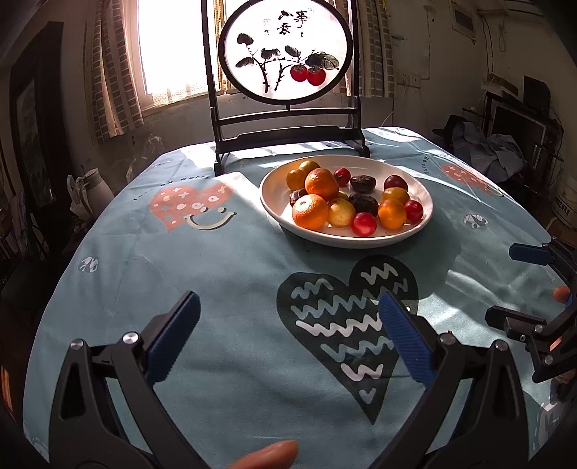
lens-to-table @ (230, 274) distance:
0.234 metres
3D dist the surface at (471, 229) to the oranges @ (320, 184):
0.244 metres
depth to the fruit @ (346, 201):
0.261 metres
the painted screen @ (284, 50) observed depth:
0.377 metres
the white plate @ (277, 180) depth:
0.357 metres
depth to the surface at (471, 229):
0.251 metres
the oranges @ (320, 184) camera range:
0.271 metres
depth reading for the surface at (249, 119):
0.464 metres
